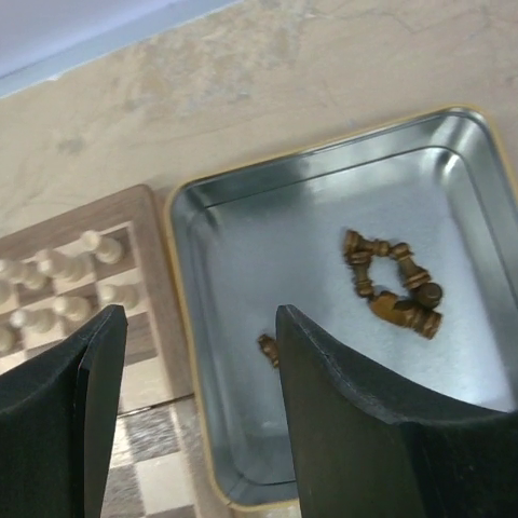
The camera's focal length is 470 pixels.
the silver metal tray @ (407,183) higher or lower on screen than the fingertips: higher
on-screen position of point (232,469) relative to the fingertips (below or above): below
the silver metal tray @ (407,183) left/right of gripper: right
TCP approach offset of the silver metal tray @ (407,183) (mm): 143
